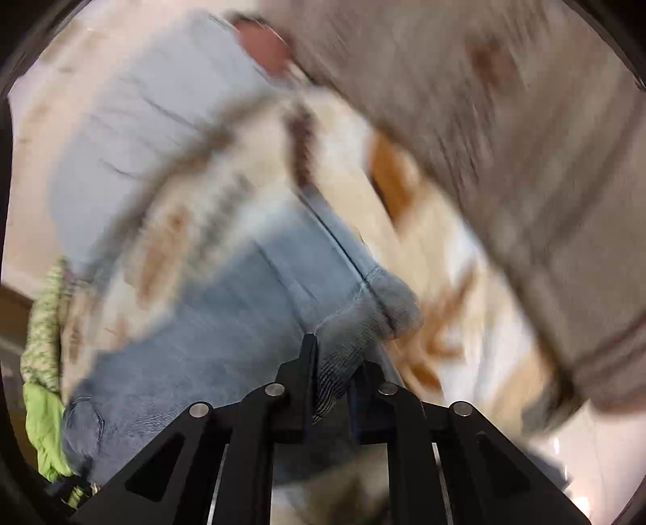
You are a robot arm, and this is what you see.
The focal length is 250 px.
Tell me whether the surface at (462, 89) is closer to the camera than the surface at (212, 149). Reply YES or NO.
YES

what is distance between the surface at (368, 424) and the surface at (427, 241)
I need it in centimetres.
~14.9 cm

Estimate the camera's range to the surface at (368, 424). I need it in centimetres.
~6.7 cm

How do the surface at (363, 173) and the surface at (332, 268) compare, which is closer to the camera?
The surface at (332, 268)

